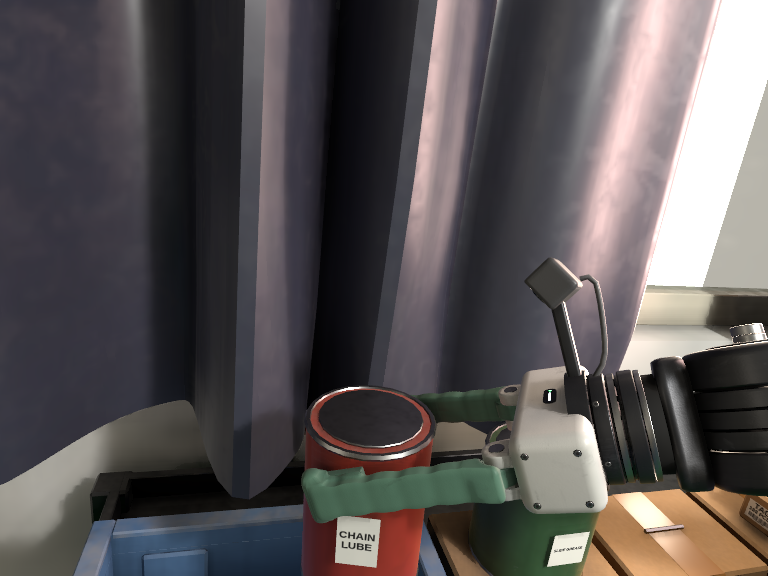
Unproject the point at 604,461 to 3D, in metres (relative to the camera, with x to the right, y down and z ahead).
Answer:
(0.120, 0.094, 0.276)

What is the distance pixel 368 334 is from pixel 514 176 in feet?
0.709

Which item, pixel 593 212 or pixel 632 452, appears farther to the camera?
pixel 593 212

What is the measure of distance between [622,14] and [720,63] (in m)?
10.395

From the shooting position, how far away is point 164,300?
0.511 metres

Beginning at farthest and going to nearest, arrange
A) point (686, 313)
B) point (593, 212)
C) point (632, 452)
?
point (686, 313) → point (593, 212) → point (632, 452)

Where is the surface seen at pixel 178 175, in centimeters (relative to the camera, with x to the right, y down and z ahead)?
(-19.2, -10.5, 47.3)

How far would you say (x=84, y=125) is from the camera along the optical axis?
41.1 cm

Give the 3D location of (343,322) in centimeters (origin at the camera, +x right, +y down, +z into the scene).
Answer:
(-4.0, 3.4, 50.6)

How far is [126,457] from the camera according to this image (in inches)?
25.81

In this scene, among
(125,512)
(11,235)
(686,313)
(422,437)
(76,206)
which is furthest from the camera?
(686,313)

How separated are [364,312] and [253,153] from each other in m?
0.179

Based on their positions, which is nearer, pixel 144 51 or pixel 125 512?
pixel 144 51

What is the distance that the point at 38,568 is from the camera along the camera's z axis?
67.5 cm

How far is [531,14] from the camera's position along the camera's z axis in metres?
0.473

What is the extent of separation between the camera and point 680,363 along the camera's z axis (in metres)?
0.280

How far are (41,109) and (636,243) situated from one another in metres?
0.560

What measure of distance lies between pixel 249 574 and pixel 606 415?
38.9cm

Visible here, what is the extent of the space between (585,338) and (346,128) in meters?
0.342

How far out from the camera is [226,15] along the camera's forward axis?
0.351 meters

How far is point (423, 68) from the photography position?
39.5cm

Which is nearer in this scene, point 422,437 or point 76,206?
point 422,437

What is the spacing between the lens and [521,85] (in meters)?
0.490
